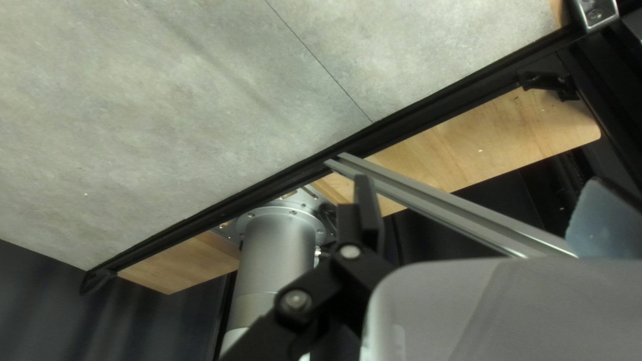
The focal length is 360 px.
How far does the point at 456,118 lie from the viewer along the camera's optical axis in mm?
349

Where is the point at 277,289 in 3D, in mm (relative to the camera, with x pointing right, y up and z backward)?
(-48, -122, -405)

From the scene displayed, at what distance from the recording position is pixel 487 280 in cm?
7.8

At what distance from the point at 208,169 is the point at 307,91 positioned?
16.3 centimetres

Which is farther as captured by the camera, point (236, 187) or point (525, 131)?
point (236, 187)

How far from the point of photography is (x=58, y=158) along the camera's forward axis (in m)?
0.414

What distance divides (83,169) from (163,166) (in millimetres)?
101

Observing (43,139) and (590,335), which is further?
(43,139)

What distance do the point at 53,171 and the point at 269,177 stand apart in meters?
0.263

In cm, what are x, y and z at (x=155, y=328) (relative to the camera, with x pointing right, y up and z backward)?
(-32.8, -29.4, -70.9)

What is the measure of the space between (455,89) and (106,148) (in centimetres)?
36.5

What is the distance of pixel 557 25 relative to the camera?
0.269m

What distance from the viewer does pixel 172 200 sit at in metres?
0.465

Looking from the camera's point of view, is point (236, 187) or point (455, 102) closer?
point (455, 102)

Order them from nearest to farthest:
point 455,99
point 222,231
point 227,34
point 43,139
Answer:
1. point 227,34
2. point 455,99
3. point 43,139
4. point 222,231

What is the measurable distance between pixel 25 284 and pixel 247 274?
0.414m

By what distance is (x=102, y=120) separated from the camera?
36.4 centimetres

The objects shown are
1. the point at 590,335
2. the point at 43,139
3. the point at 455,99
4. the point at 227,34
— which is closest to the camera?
the point at 590,335

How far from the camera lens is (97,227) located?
0.527m

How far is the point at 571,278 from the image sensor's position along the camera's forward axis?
0.251 feet

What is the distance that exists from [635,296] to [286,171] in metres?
0.351

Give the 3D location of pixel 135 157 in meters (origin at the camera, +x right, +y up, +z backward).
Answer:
(-0.210, 0.026, -0.407)

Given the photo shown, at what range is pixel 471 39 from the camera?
0.921 ft
